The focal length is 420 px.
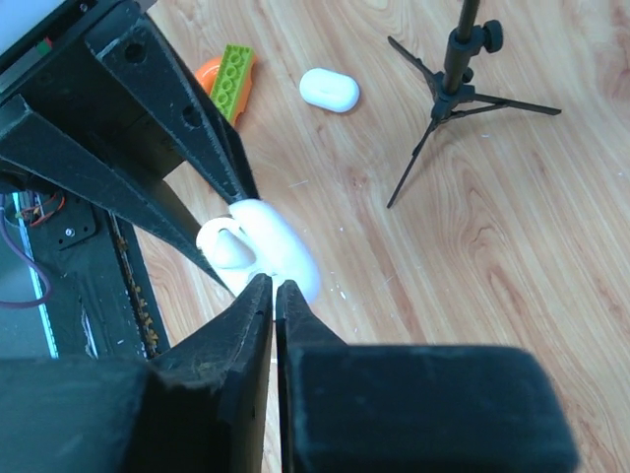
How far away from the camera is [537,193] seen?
1.397 feet

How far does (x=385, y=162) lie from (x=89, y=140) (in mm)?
339

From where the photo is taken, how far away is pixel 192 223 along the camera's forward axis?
0.691ft

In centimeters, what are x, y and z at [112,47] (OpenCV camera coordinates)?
(-6.7, -6.2, 13.4)

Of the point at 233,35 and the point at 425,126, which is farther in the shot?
the point at 233,35

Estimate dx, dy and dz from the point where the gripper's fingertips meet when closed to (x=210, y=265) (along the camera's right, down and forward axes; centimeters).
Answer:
(-3.4, -0.4, 4.2)

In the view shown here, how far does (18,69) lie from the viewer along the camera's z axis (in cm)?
13.7

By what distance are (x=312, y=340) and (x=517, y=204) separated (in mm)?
398

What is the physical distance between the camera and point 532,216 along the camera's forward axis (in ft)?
1.394

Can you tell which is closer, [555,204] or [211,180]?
[211,180]

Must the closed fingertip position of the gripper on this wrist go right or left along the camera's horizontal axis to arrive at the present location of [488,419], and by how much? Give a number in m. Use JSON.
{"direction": "right", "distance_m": 0.027}

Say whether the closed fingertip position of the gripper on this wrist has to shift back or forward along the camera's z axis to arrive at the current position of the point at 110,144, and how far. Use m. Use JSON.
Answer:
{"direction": "forward", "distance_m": 0.033}

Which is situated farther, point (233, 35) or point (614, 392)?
point (233, 35)

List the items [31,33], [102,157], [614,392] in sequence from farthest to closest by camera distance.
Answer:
[614,392], [102,157], [31,33]

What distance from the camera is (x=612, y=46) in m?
0.426

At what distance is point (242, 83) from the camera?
47.3 cm

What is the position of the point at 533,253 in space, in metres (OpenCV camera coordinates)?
(0.211, 0.017, 0.421)

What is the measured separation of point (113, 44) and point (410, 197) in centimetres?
35.8

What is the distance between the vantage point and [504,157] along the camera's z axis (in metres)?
0.435

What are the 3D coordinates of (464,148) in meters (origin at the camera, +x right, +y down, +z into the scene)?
(0.153, -0.091, 0.444)

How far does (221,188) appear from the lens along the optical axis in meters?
0.182

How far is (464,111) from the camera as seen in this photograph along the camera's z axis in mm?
430

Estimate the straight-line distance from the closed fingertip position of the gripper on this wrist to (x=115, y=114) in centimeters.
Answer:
10.1

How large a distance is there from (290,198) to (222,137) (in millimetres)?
274

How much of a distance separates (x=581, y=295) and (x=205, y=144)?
390mm

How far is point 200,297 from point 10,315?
276mm

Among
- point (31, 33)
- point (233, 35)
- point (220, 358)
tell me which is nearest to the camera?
point (220, 358)
